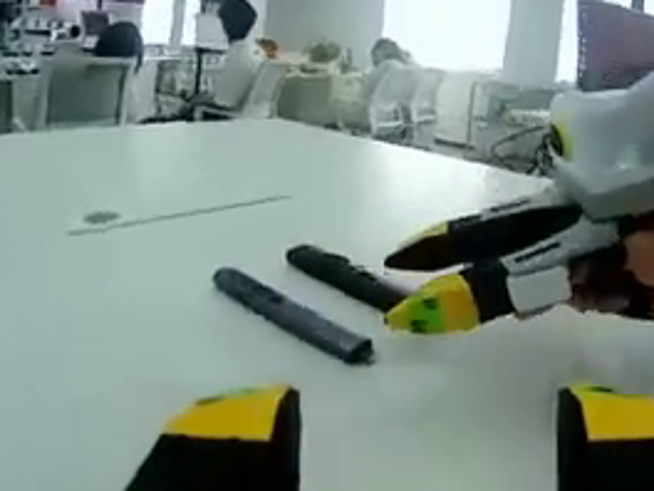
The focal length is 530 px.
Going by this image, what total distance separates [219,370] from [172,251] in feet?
0.63

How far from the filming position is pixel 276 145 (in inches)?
39.23

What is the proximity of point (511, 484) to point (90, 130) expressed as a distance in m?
1.05

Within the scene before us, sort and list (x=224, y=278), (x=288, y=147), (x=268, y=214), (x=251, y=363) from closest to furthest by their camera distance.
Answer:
(x=251, y=363) → (x=224, y=278) → (x=268, y=214) → (x=288, y=147)

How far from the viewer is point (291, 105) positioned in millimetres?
3918

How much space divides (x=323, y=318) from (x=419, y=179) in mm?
497

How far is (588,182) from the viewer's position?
0.24 metres

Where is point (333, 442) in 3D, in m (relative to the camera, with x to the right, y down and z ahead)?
(0.000, 0.101, 0.253)

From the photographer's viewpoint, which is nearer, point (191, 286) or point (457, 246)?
point (457, 246)

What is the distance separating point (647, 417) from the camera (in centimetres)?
8.9

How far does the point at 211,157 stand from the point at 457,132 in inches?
168.64

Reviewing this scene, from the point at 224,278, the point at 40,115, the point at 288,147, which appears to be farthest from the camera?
the point at 40,115

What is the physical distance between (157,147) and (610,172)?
80.3cm

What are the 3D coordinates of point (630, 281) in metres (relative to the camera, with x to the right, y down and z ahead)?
(0.175, 0.026, 0.268)

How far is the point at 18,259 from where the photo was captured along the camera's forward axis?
1.352 ft

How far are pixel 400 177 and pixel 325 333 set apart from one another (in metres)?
0.51

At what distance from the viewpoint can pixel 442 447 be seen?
249 mm

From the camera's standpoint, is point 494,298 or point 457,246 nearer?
point 494,298

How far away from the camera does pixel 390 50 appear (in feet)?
12.27

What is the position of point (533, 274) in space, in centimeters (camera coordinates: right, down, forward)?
(10.5, 1.7, 25.3)

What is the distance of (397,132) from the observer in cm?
375.1

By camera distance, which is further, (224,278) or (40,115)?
(40,115)

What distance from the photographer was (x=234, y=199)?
0.64 meters
